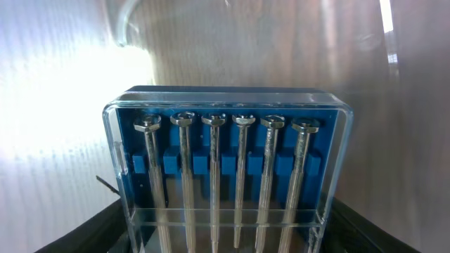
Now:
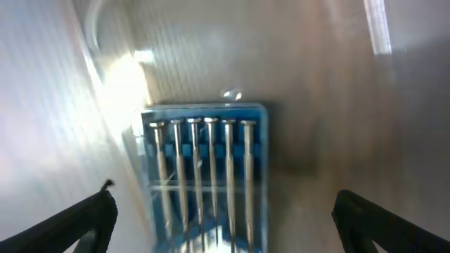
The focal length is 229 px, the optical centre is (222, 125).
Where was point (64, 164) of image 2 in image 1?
[19, 167]
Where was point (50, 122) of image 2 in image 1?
[12, 121]
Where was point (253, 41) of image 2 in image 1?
[234, 71]
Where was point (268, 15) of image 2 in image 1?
[250, 50]
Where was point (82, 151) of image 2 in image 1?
[44, 155]
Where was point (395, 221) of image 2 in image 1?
on the gripper
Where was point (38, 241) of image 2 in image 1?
on the gripper
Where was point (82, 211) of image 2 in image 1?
on the gripper
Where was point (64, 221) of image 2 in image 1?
on the gripper
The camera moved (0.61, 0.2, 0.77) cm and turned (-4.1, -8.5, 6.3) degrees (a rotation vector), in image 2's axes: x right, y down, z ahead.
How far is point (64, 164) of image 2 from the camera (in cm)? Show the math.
Same point in image 1: (19, 167)
Lens distortion: small
With the camera's turn undone = (19, 167) rotated by (4.1, 8.5, -6.3) degrees = (79, 164)
Disparity in x = 79 - 64 = 15 px
Pixels from centre = 79 - 222 = -143 px
Depth = (focal length * move right - pixels from centre * move ahead) / disparity = (229 * 0.61 - (-143) * 0.77) / 15 = (139.69 - (-110.11)) / 15 = 249.8 / 15 = 16.7 cm
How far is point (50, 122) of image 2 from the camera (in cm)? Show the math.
Same point in image 1: (12, 121)
Lens distortion: small
With the camera's turn undone = (12, 121) rotated by (4.1, 8.5, -6.3) degrees = (67, 125)
Disparity in x = 67 - 50 = 17 px
Pixels from centre = 67 - 222 = -155 px
Depth = (focal length * move right - pixels from centre * move ahead) / disparity = (229 * 0.61 - (-155) * 0.77) / 17 = (139.69 - (-119.35)) / 17 = 259.04 / 17 = 15.2 cm
